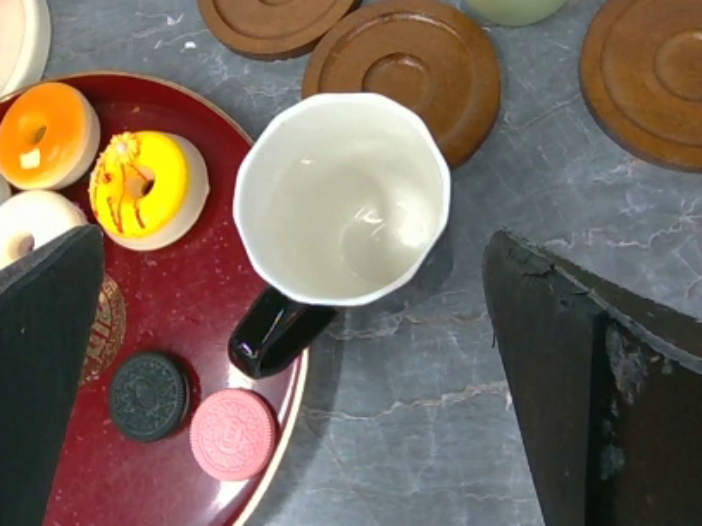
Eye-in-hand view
**To widen the gripper's gap from the orange donut @ [47, 140], is a move to the left or to the right needed?**
Right.

**Is the red tray @ [135, 511] down or up from the yellow donut @ [142, 171] as it appears in the image?**
Down.

**The red tray @ [135, 511] doesn't move. Which direction in the frame, up or down, does the orange donut @ [47, 140] have to travel to reach it?**
Down.

**Determine whether the red tray @ [135, 511] lies to the right or left of the gripper in image coordinates.**
Left.

**Say right or left: where are the gripper jaws relative to the yellow donut @ [142, 171] in the photo?**
Right.

